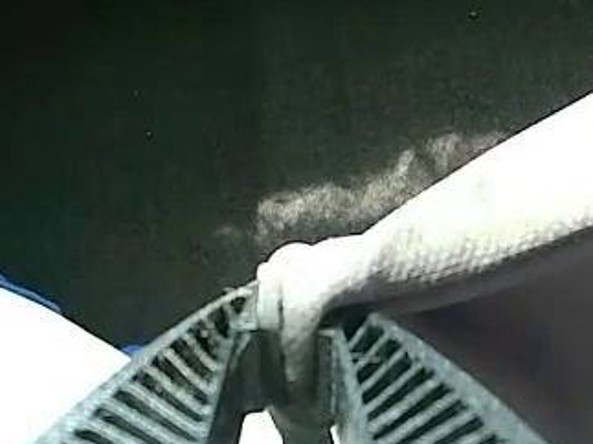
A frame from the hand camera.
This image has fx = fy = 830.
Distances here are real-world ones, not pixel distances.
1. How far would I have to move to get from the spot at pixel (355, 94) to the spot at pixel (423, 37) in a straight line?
0.035 meters.
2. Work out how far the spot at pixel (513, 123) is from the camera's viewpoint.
0.308 meters.
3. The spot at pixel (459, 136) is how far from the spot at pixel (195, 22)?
0.122 meters.
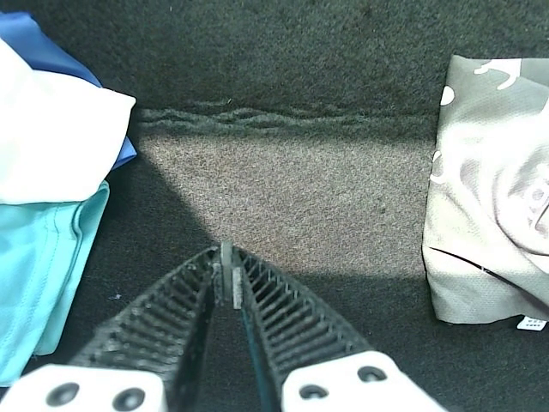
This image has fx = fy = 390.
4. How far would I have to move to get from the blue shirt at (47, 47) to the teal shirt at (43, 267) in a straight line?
0.120 meters.
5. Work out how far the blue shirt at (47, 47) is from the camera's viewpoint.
0.191 meters.
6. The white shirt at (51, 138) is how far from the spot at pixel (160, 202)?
0.067 meters.
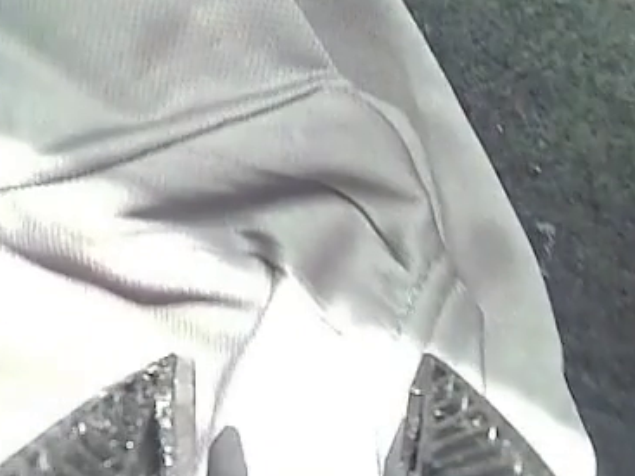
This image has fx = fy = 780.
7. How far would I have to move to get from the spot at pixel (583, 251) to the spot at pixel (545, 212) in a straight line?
0.014 meters.
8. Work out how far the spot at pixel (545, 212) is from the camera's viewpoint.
0.208 meters.
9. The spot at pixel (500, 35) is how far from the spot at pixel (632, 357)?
0.089 meters.
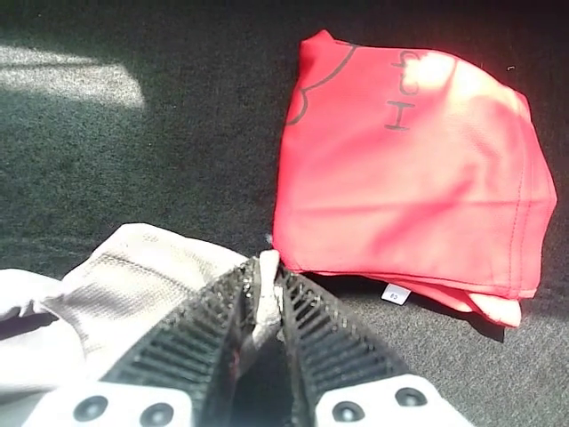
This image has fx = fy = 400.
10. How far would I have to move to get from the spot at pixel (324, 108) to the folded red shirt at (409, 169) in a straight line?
0.061 meters.
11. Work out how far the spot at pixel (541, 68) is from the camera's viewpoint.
0.293 meters.
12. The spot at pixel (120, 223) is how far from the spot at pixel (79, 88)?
0.090 meters.
